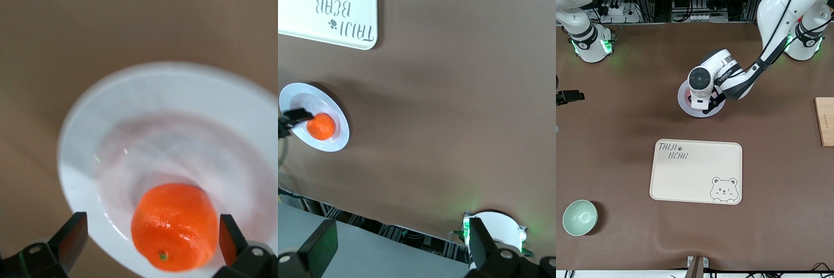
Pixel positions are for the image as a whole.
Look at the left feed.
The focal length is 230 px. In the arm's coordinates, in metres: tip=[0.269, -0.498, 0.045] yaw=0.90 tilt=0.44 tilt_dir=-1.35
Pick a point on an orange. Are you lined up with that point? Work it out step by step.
Orange: pixel (175, 226)
Going straight down, the gripper lands at: (154, 225)
Offset right in the image ≈ 0.015 m
Offset up in the image ≈ 0.000 m
Image right, in the arm's axes = (cos(yaw), sin(yaw)) = (cos(0.90), sin(0.90)) = (0.622, 0.783)
Image up, in the arm's axes = (-sin(yaw), cos(yaw)) = (-0.783, 0.622)
Move = offset right × image right + offset up × image up = 0.015 × (0.622, 0.783) + 0.000 × (-0.783, 0.622) = (0.009, 0.012) m
Target = tip + move = (0.269, -0.498) + (0.009, 0.012) = (0.278, -0.486) m
Distance to move = √(0.009² + 0.012²) = 0.015 m
Lined up (within 0.02 m)? 0.015 < 0.02, so yes
